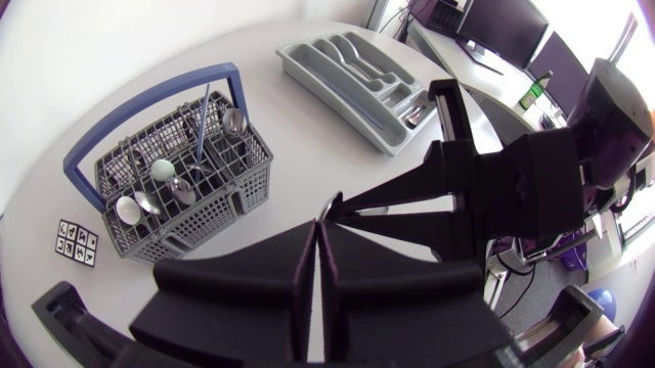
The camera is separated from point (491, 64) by 0.99 m.
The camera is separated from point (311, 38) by 0.54 m.
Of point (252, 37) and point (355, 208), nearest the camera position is point (355, 208).
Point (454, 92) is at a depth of 0.13 m.
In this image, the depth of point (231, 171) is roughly 0.25 m.
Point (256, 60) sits 0.54 m from the camera.
